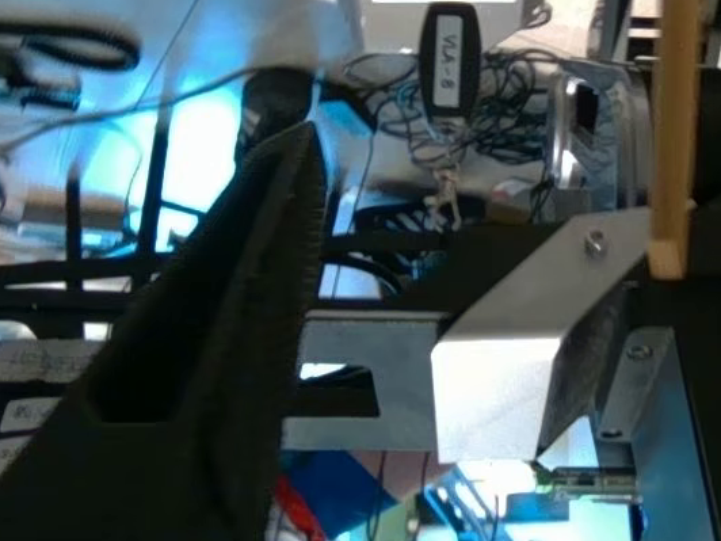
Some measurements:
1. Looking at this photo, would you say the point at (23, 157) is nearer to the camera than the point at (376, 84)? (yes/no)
no
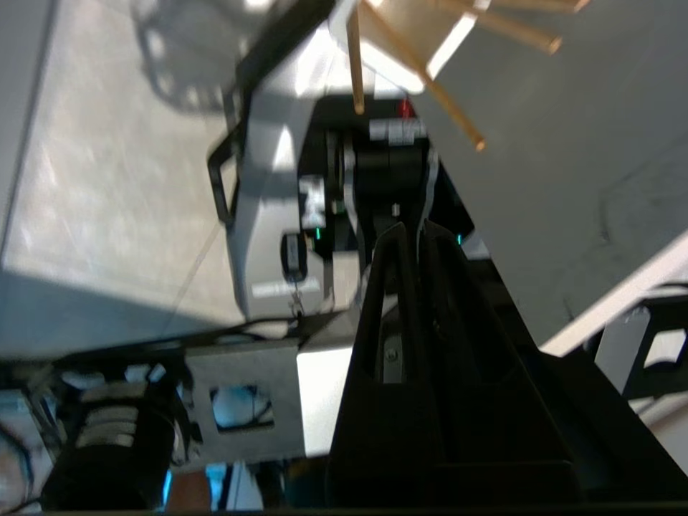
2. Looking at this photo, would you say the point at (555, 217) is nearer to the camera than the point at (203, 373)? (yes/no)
yes
